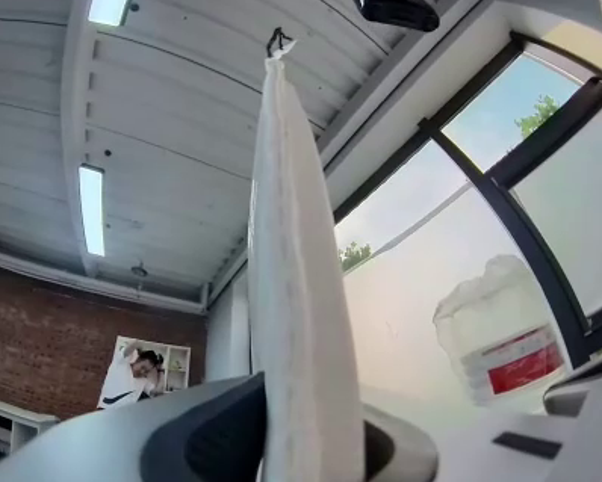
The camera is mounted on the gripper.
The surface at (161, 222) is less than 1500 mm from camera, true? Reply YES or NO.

NO.

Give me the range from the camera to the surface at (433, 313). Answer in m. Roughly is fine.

1.12 m.

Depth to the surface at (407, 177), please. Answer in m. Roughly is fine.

1.53 m.

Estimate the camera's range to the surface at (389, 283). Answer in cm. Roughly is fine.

142 cm.

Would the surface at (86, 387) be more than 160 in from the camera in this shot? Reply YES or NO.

NO.

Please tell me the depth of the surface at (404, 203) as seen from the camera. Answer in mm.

1495 mm.

